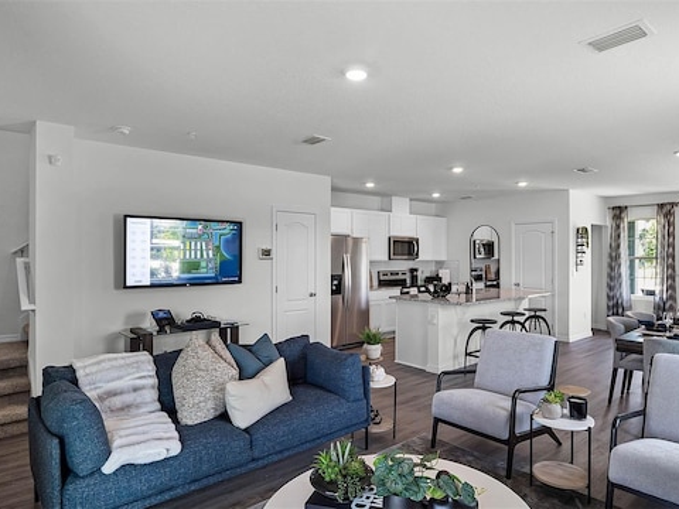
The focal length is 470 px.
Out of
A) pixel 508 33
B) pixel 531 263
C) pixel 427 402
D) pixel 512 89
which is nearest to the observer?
pixel 508 33

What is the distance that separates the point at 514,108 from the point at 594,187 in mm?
4674

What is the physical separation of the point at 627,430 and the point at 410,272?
5471 mm

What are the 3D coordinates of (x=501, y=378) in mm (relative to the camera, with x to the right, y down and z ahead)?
(1218, 928, 3437)

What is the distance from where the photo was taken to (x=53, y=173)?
4137 millimetres

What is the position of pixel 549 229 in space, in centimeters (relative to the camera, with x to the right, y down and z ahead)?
(358, -42, 775)

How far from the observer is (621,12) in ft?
6.63

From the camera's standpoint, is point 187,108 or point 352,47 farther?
point 187,108

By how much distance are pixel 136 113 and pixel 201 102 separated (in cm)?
67

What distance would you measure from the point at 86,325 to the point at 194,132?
215 centimetres

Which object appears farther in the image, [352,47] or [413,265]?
[413,265]

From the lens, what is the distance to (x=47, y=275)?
411 cm

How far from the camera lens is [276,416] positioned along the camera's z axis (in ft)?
9.98

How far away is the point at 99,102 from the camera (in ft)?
11.4

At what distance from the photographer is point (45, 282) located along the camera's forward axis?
13.5 ft

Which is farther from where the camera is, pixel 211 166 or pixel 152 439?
pixel 211 166

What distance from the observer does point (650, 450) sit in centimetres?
236

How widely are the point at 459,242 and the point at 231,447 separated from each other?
23.6 feet

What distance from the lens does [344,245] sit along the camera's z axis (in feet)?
23.2

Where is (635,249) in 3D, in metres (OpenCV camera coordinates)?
(5.46, -0.09, 8.28)

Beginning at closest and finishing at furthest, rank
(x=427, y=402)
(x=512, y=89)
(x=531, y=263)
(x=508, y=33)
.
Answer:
(x=508, y=33), (x=512, y=89), (x=427, y=402), (x=531, y=263)

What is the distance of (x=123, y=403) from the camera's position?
9.66 feet

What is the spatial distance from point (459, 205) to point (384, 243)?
6.77ft
